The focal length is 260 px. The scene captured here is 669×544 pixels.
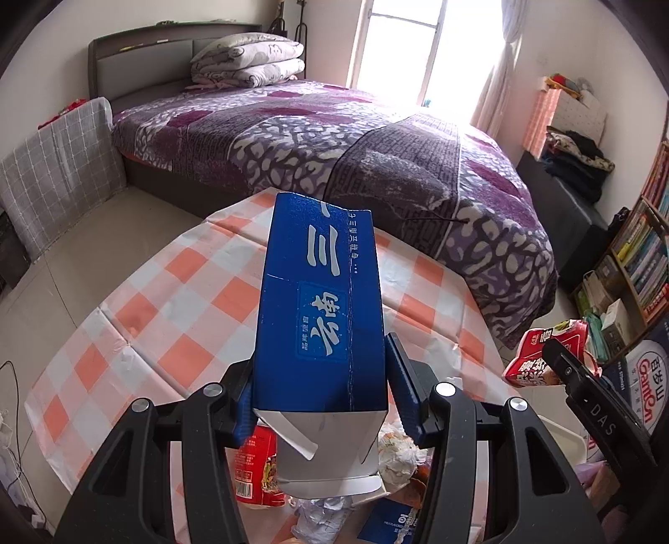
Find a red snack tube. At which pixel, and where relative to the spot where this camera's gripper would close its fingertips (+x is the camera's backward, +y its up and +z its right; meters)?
(255,469), offset (-0.040, -0.131, -0.064)

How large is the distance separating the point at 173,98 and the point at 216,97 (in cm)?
33.0

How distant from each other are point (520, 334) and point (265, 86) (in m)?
1.724

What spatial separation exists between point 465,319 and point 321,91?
1.467m

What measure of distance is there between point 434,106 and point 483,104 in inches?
20.84

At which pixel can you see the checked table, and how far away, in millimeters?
(138, 318), 284 millimeters

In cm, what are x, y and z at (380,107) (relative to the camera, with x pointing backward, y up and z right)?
(-103.0, 81.3, 24.3)

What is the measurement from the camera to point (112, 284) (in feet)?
1.962

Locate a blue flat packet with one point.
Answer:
(389, 523)

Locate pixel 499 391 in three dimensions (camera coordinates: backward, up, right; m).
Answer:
(-0.290, -0.168, 0.249)

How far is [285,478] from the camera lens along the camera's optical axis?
3.40 inches

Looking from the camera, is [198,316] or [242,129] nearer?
[198,316]

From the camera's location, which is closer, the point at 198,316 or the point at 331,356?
the point at 331,356

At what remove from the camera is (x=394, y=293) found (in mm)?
371

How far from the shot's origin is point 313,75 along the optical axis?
203.9cm

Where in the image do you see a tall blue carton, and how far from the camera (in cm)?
(322,301), 10.8 cm

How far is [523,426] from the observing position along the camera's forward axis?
2.01 inches

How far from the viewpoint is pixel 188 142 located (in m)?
0.606

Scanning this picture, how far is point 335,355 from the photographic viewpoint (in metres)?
0.099

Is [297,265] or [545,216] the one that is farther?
[545,216]

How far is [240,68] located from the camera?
107.1 cm
